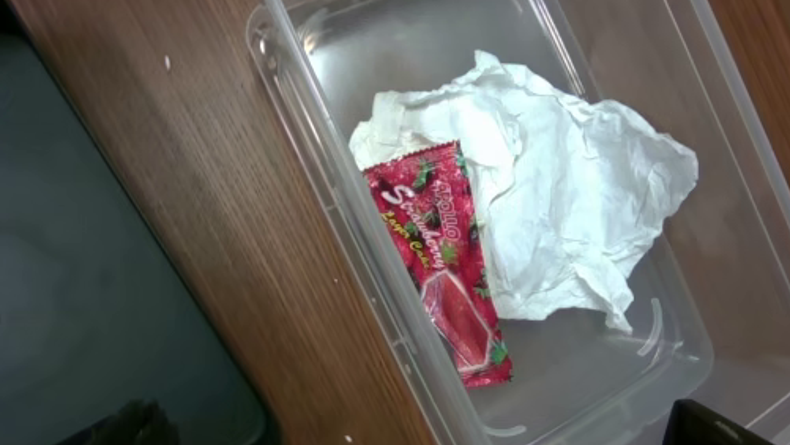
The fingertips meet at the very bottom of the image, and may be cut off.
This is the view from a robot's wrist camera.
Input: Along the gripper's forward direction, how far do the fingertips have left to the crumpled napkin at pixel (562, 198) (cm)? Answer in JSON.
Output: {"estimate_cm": 21.6}
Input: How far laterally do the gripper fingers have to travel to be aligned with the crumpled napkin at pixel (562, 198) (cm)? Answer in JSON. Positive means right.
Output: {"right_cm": 8.4}
